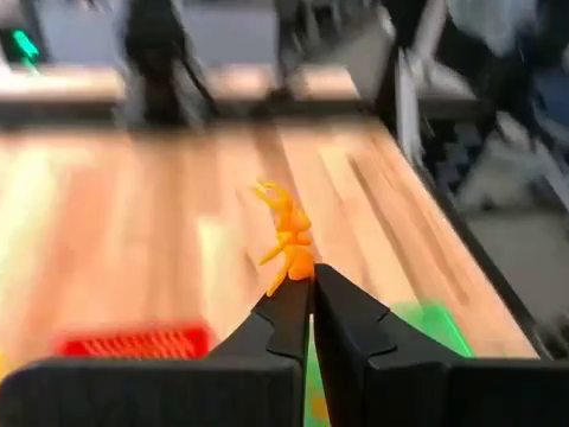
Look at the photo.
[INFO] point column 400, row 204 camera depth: 51.8 centimetres
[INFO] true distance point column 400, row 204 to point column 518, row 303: 17.9 centimetres
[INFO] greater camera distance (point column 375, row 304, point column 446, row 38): point column 446, row 38
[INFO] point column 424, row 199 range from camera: 53.2 centimetres
